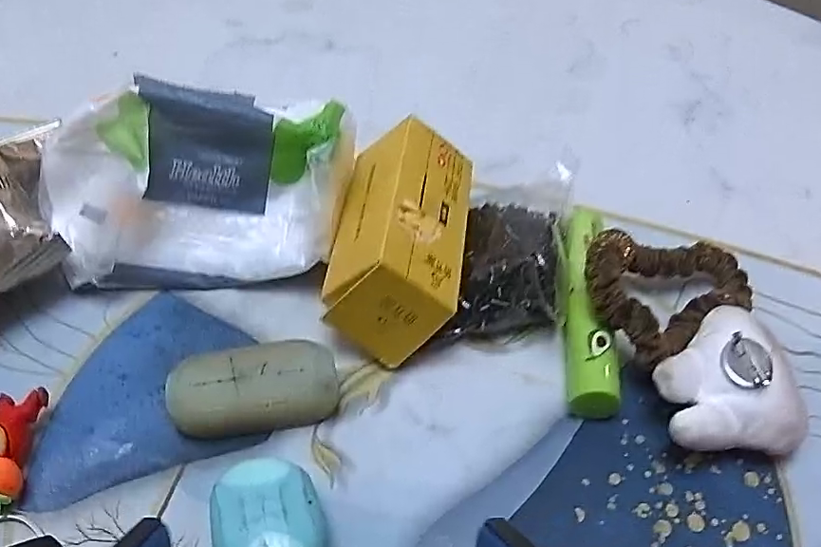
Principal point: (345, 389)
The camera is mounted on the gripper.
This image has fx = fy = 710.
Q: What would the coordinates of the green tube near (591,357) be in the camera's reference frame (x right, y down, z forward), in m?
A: 0.083, -0.002, 0.210
